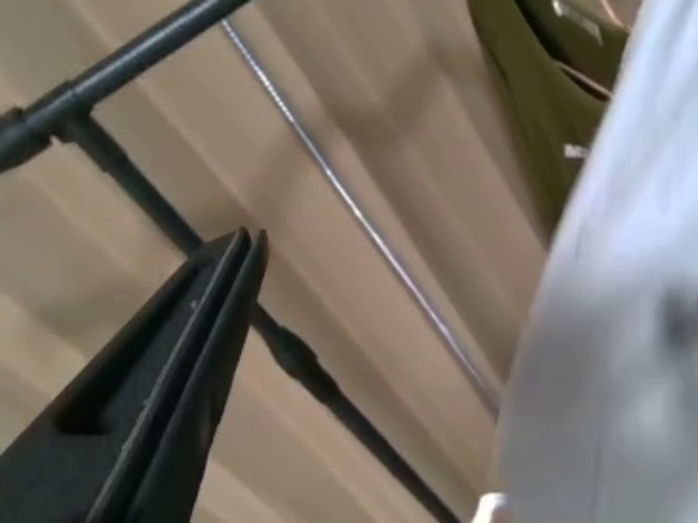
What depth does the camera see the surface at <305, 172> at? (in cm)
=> About 82.6 cm.
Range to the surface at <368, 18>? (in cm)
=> About 77.6 cm.
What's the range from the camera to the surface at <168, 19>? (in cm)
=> About 46.1 cm.
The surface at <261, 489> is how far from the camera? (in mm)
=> About 1066 mm.
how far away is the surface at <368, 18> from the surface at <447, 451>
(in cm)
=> About 81.8 cm.
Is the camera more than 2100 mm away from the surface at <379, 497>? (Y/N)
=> N.
